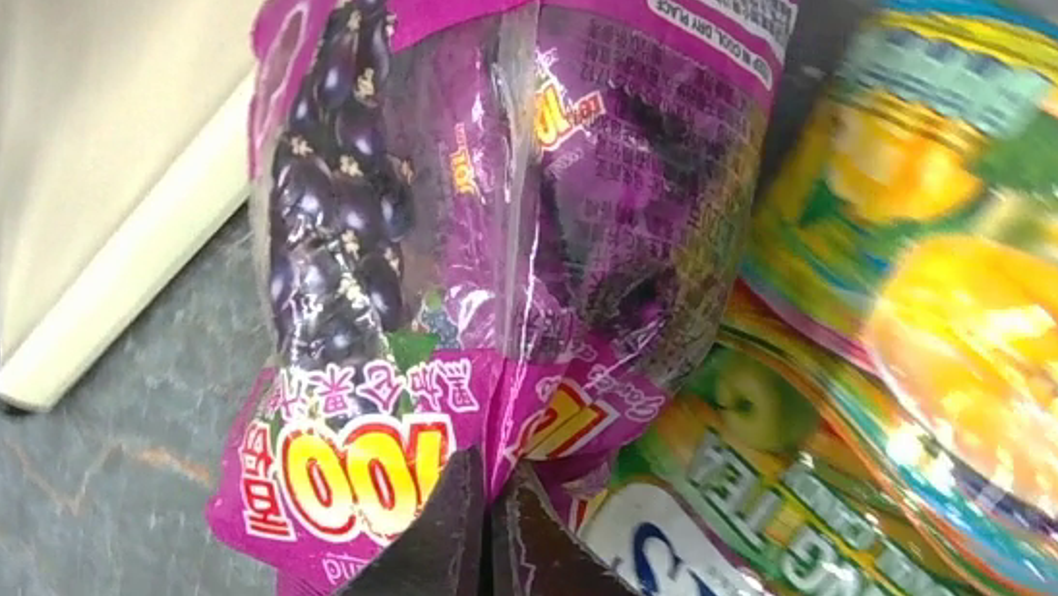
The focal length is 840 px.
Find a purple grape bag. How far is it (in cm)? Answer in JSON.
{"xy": [457, 198], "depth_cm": 13.4}
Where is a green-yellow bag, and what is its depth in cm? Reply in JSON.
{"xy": [1018, 314], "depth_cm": 13.0}
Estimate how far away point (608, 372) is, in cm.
13.6
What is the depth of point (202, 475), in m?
0.311
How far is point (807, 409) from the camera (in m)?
0.151
